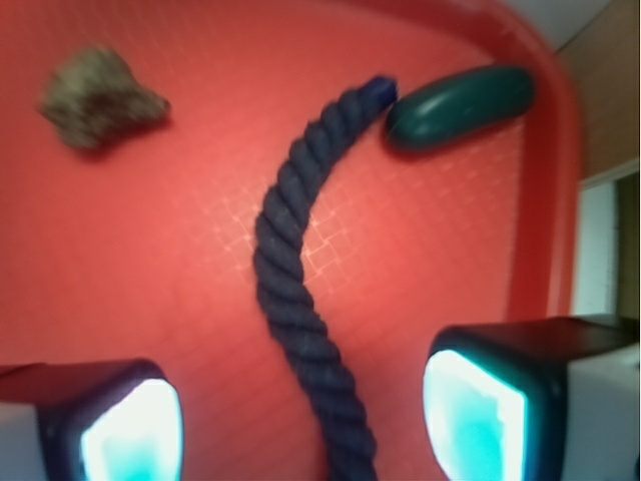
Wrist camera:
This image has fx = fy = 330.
Q: How far back from the lens is the spot at (x=103, y=354)?
a. 5.9 centimeters
b. 11.1 centimeters
A: b.
Q: Give an estimate of the distance between the spot at (x=357, y=225) and the spot at (x=102, y=120).
a. 20.3 centimeters
b. 9.8 centimeters
c. 14.1 centimeters
A: b.
Q: i need the depth for the spot at (x=226, y=109)
a. 6.6 centimeters
b. 4.7 centimeters
c. 9.2 centimeters
d. 12.9 centimeters
A: d.
Q: distance from camera to the spot at (x=334, y=239)?
a. 12.6 centimeters
b. 42.3 centimeters
c. 6.9 centimeters
d. 23.1 centimeters
A: a.
